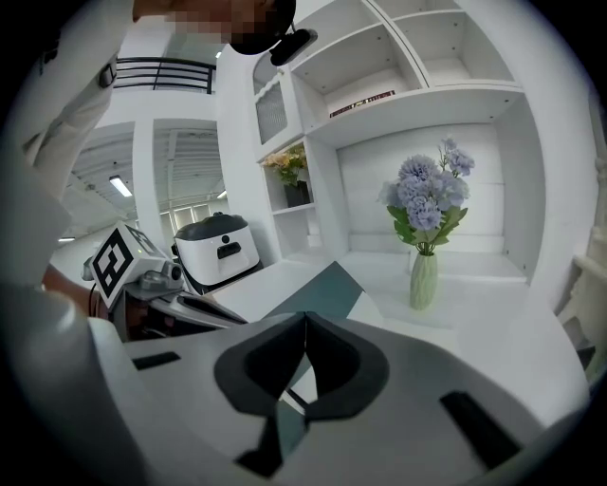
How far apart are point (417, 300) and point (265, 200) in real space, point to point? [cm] The distance is about 107.5 centimeters.
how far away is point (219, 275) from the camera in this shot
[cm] Maybe 82.7 centimeters.
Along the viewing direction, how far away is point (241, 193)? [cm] Approximately 127.3 centimeters.
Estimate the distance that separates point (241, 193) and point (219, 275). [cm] My estimate is 82.5 centimeters.
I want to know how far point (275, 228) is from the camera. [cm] Approximately 69.1 centimeters.
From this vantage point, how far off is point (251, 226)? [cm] 130.0 centimeters from the camera.
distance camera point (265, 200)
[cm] Looks like 105.5 centimeters.
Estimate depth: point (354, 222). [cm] Looks like 66.8 centimeters.
